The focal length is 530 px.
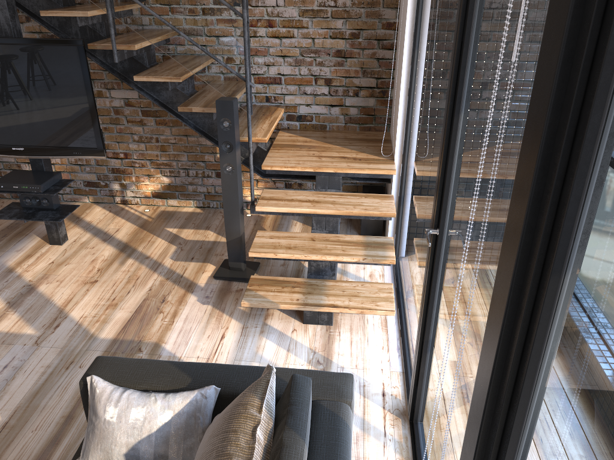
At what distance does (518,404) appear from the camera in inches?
39.7

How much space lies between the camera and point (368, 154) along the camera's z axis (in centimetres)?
372

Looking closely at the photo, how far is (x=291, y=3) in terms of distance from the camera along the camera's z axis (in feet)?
12.7

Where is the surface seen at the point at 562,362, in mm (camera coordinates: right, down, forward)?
(411, 201, 857)

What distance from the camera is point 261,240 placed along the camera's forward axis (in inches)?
132

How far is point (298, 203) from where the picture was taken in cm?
341

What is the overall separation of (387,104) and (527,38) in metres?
3.08

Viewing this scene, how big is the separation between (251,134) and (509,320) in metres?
2.55

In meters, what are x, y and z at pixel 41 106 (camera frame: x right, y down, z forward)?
(-1.71, -0.85, 3.42)

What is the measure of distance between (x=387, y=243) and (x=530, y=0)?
228 centimetres

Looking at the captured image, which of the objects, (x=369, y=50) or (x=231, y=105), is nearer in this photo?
(x=231, y=105)

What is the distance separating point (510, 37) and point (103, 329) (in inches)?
107

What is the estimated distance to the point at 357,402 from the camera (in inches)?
103

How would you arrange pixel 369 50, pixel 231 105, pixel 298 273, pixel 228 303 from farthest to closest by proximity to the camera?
pixel 369 50
pixel 298 273
pixel 228 303
pixel 231 105

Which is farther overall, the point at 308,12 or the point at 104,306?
the point at 308,12

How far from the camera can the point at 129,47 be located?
324cm

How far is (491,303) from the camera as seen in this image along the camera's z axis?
1.10 meters

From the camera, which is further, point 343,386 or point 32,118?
point 32,118

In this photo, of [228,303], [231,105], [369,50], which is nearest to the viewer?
[231,105]

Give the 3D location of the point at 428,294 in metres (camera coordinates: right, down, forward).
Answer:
(0.50, 0.23, 2.18)

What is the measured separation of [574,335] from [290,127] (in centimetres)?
368

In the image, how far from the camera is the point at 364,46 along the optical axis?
3.96 metres

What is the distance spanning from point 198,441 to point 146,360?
395 mm
